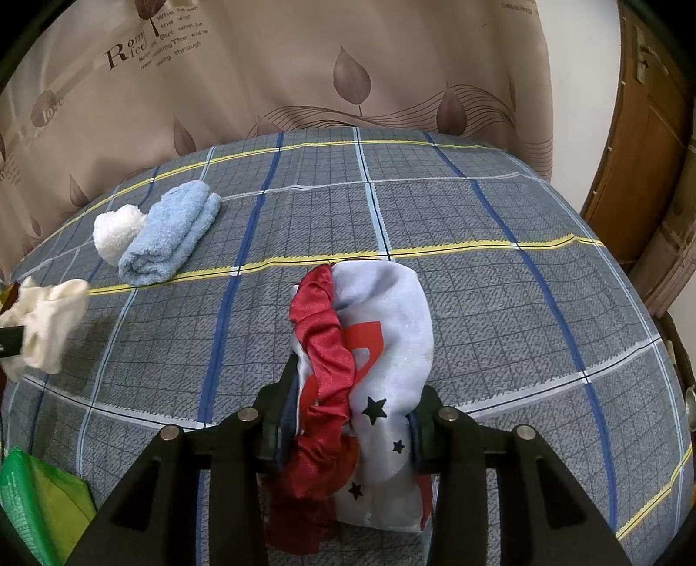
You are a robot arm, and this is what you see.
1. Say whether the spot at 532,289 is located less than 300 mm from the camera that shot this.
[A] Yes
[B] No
[A] Yes
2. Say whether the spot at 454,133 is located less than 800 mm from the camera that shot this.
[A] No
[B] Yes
[B] Yes
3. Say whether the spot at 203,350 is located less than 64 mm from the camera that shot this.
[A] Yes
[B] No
[B] No
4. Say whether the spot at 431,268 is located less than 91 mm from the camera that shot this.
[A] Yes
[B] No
[B] No
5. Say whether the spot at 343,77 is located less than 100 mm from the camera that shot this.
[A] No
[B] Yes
[A] No
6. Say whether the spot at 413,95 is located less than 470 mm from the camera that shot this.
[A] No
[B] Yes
[B] Yes
